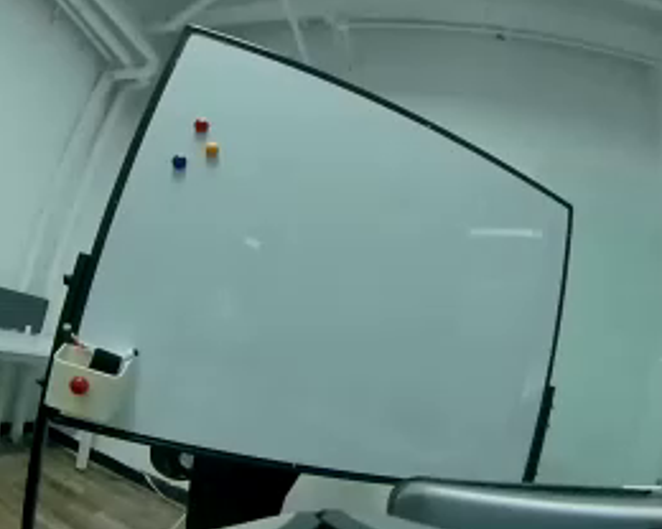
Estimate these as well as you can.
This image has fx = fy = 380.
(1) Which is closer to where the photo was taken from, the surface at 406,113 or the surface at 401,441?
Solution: surface at 401,441
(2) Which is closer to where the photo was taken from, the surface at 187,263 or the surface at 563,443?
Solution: surface at 187,263
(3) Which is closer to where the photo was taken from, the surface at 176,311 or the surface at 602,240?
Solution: surface at 176,311
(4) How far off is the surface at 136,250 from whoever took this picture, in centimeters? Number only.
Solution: 68.8
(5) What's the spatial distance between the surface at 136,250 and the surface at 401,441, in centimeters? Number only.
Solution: 70.1
